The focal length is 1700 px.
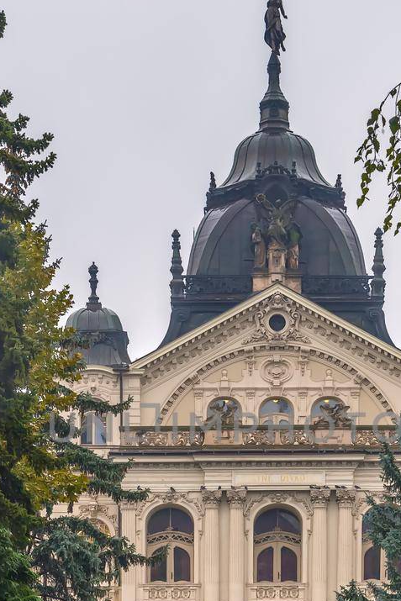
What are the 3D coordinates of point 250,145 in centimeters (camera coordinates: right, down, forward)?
(232, -706, 7837)

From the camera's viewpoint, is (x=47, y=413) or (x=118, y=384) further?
(x=118, y=384)

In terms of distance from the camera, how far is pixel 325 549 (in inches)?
2613

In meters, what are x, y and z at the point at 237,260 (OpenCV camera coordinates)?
(1.62, -1.71, 74.30)

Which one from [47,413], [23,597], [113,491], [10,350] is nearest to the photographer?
[23,597]

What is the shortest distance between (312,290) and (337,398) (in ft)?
24.9

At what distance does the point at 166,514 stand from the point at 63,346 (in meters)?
34.5

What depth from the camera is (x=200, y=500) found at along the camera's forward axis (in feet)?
220

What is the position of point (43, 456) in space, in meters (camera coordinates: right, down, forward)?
(-2.47, 2.44, 26.63)

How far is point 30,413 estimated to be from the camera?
27963 millimetres

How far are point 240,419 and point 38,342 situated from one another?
3998cm

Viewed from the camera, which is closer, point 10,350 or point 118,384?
point 10,350

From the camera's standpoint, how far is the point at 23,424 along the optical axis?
24.9m

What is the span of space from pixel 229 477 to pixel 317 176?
17.3 metres

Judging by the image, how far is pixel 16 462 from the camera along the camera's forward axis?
2571 centimetres

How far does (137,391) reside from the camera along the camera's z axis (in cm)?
6799

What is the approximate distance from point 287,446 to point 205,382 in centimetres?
428

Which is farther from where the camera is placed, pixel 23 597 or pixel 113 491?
pixel 113 491

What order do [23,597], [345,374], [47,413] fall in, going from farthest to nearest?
[345,374], [47,413], [23,597]

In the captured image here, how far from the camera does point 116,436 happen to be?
68.9 m

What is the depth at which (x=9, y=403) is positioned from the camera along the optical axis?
24.6 metres

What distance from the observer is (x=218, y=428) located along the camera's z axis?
6744 cm

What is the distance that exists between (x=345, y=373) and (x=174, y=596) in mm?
11127
